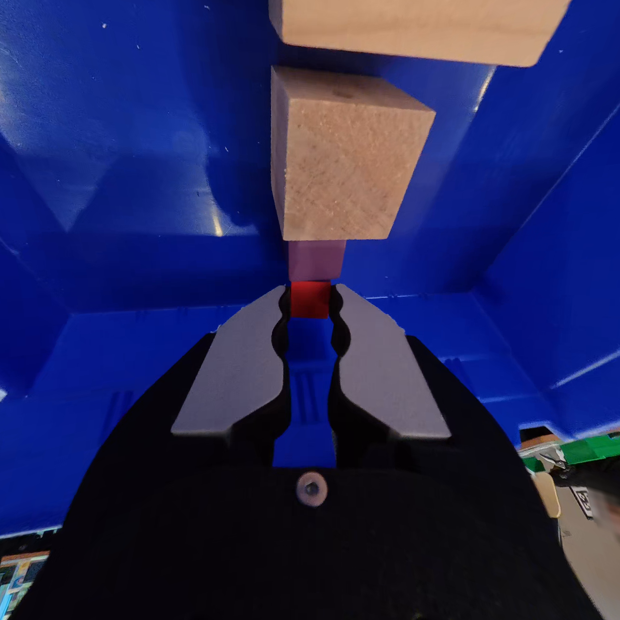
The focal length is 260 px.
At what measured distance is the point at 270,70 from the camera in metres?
0.084

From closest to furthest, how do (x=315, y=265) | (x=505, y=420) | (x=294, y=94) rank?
1. (x=294, y=94)
2. (x=315, y=265)
3. (x=505, y=420)

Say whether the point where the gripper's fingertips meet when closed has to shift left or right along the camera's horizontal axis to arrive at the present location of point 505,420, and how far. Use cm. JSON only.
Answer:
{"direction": "right", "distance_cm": 10.6}

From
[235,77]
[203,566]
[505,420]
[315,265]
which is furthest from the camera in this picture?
[505,420]

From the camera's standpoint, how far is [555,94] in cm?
10.1

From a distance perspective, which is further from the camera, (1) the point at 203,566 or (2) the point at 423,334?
(2) the point at 423,334

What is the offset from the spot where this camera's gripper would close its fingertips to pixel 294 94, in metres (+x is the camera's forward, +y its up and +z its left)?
(-0.082, 0.040, 0.004)

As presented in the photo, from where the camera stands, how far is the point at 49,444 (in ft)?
0.383

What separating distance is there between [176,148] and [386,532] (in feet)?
0.420

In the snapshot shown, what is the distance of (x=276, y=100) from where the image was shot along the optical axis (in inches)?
3.05

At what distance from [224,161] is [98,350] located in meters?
0.122

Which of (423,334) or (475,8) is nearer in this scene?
(475,8)

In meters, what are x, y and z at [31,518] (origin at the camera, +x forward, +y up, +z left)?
(0.102, -0.082, 0.110)

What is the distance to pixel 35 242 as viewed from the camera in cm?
11.6

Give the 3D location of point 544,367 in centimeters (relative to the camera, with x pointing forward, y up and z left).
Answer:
(14.9, -3.3, -13.4)

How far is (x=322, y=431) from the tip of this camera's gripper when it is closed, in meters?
0.073

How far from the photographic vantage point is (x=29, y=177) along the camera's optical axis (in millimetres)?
97

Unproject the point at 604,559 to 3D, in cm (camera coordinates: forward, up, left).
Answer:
(427.7, -410.7, -485.0)

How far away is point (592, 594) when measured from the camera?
4.025 m

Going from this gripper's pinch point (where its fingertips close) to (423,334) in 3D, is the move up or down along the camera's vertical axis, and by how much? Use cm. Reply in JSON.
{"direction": "down", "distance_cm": 2.6}

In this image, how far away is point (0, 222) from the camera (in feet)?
0.353

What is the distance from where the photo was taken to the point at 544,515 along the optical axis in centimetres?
5.0

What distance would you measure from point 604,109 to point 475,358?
12.7cm

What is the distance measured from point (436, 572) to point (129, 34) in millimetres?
143

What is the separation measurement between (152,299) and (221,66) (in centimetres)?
12.0

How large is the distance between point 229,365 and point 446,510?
0.063m
